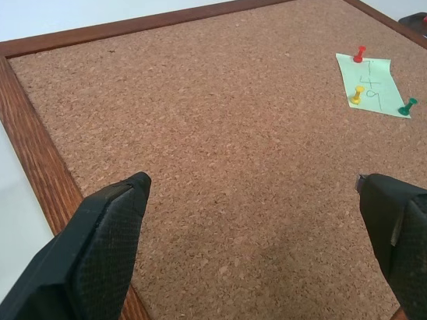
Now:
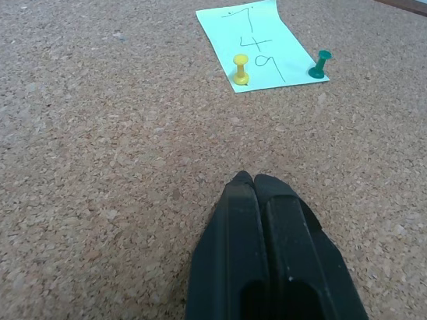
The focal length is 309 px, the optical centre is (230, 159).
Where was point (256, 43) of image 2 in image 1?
[370, 83]
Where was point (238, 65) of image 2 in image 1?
[357, 91]
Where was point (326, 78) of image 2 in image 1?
[409, 116]
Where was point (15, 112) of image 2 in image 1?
[234, 81]
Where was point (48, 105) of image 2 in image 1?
[250, 83]
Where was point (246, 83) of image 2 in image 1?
[357, 103]
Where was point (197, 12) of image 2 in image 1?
[336, 54]
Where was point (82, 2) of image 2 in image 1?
[268, 29]
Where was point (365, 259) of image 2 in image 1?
hidden
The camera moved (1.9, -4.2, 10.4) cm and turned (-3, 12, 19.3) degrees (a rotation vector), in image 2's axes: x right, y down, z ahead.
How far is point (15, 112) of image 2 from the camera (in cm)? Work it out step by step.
Same point in image 1: (234, 81)
Lens distortion: small
Without the rotation = (234, 81) rotated by (3, -12, -19.3) degrees = (139, 76)
Parallax in x = 139 - 15 = 124 px
Pixels from centre = 139 - 230 = -91 px
Depth = (focal length × move right - pixels from centre × move ahead) / parallax = (309 × 1.9 - (-91) × 10.4) / 124 = (587.1 - (-946.4)) / 124 = 1533.5 / 124 = 12.4 cm
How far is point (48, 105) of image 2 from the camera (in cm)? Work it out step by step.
Same point in image 1: (250, 83)
Lens distortion: small
Without the rotation = (250, 83) rotated by (3, -12, -19.3) degrees = (156, 73)
Parallax in x = 156 - 48 = 108 px
Pixels from centre = 156 - 230 = -74 px
Depth = (focal length × move right - pixels from centre × move ahead) / parallax = (309 × 1.9 - (-74) × 10.4) / 108 = (587.1 - (-769.6)) / 108 = 1356.7 / 108 = 12.6 cm
